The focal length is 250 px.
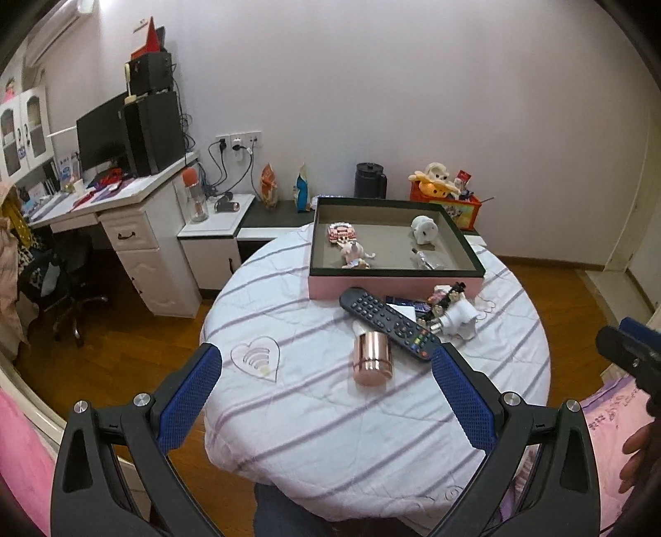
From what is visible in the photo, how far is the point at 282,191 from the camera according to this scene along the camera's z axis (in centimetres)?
130.2

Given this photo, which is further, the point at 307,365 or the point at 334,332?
the point at 334,332

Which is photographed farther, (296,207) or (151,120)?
(296,207)

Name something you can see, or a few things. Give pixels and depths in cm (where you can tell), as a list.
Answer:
- white plug (457, 317): 30.7 cm
- pink box (393, 286): 36.3 cm
- round table (314, 413): 25.1 cm
- doll (354, 254): 41.0 cm
- pink toy (341, 232): 47.3 cm
- clear bulb (426, 259)

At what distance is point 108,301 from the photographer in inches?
49.57

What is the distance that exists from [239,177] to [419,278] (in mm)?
1177

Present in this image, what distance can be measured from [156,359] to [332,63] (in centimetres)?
163.6

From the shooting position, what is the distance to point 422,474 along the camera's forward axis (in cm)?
18.9

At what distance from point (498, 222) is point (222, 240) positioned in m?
1.620

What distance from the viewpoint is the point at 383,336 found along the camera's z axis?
0.954 ft

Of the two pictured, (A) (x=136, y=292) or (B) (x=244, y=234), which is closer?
(B) (x=244, y=234)

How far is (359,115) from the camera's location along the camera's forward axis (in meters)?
1.030

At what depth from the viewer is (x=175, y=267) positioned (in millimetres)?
1040

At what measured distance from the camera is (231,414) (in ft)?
0.813

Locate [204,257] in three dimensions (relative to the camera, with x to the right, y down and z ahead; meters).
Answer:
(-0.568, -0.066, 1.114)

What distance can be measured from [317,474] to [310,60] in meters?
1.332

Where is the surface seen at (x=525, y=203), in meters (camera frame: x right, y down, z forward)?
(1.319, -0.446, 1.237)

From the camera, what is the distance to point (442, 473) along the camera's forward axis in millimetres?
185
